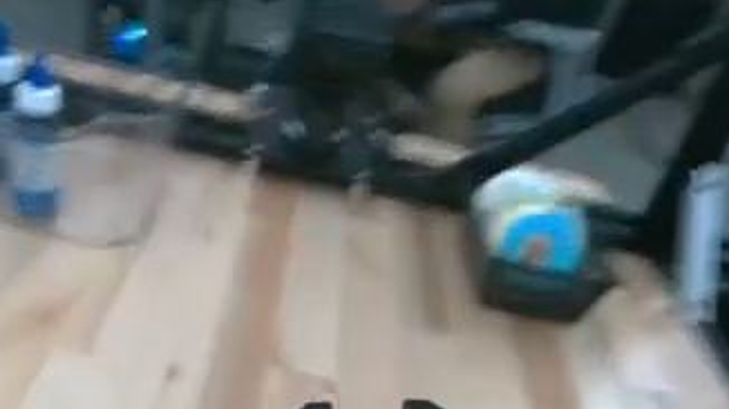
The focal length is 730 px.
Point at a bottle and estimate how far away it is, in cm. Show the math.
Position in the image: (39, 101)
Endpoints: (34, 218), (38, 57)
Span in the image = sqrt((38 - 34)**2 + (218 - 57)**2) = 161 px
Actual span ~ 11.6 cm
Distance = focal length * actual span / span in the image = 730 * 11.6 / 161 = 52.6 cm
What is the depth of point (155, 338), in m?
0.474
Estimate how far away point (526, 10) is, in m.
1.931
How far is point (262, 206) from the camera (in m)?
0.658
